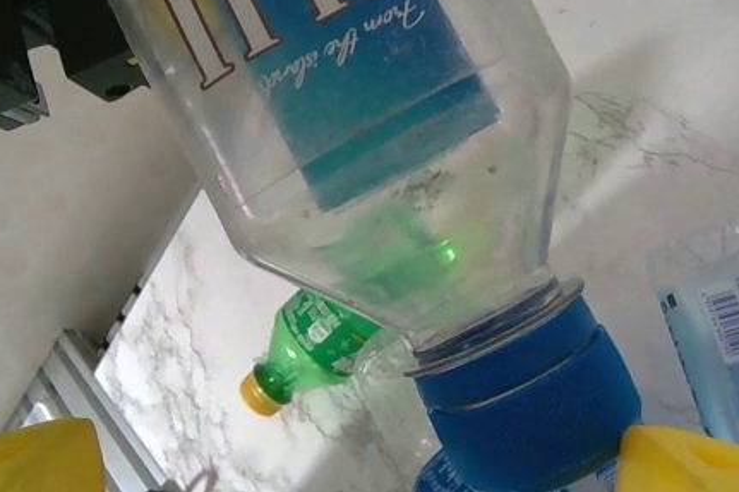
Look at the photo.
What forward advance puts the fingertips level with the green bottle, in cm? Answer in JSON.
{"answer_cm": 25}
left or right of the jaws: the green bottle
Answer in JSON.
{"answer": "left"}
